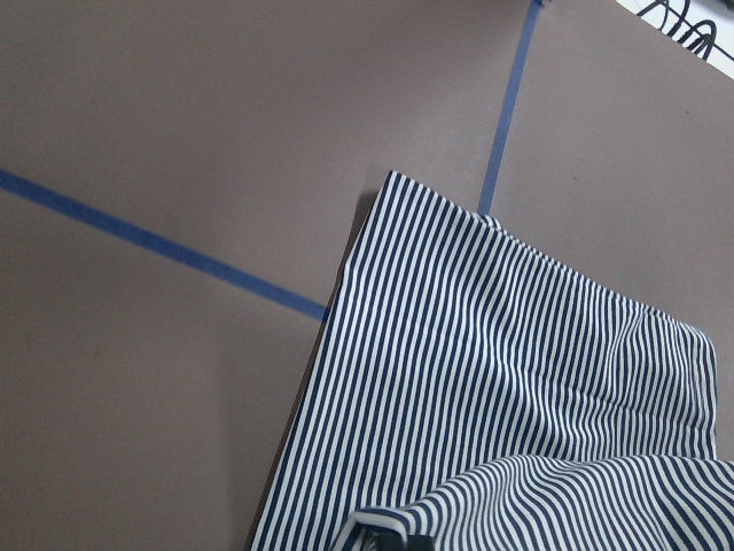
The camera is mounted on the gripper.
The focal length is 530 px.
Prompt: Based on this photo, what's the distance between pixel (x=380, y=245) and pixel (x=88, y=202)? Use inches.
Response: roughly 6.9 inches

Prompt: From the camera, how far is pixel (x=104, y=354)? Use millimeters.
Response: roughly 286 millimeters

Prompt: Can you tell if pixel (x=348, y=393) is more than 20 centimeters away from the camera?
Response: yep

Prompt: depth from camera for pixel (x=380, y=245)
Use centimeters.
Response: roughly 35.4 centimeters

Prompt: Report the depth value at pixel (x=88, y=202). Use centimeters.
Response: roughly 30.4 centimeters

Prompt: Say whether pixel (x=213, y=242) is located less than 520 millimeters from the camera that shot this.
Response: yep

